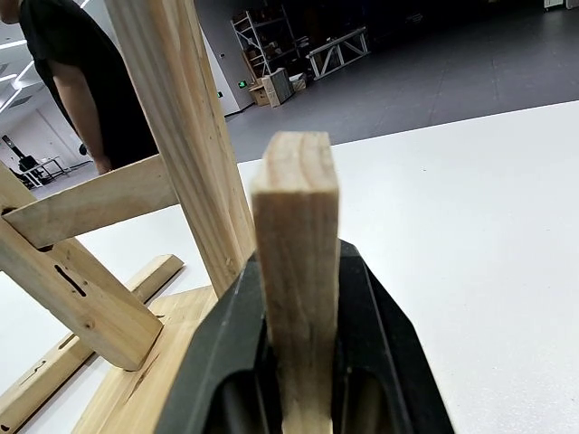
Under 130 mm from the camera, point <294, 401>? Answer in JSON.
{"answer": true}
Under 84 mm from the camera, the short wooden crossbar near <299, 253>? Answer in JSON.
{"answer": true}
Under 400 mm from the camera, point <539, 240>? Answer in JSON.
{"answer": true}
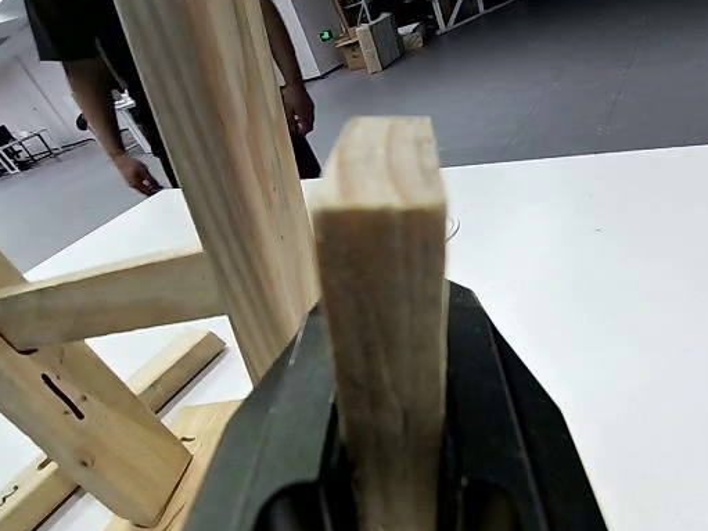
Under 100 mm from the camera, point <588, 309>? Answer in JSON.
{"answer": false}
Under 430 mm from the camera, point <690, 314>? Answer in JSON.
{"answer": true}
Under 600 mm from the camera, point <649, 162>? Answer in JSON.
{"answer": true}
